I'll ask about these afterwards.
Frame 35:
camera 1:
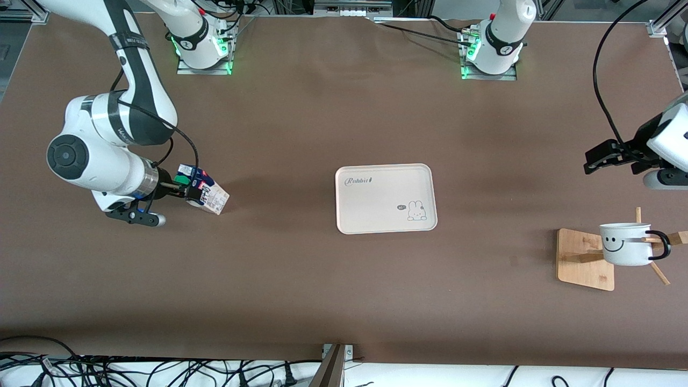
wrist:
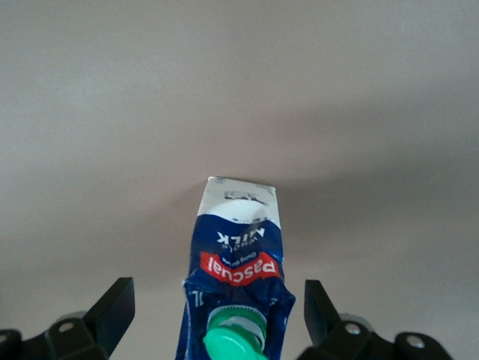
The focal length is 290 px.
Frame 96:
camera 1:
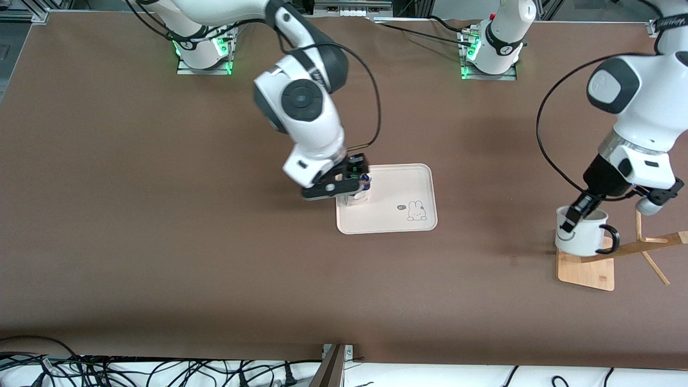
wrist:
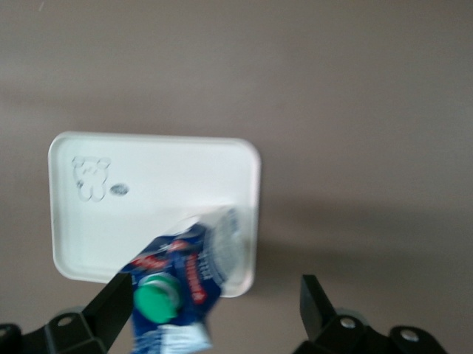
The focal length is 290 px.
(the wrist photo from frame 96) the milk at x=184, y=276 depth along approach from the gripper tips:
49 mm
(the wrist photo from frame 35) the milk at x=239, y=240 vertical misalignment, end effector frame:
16 mm up
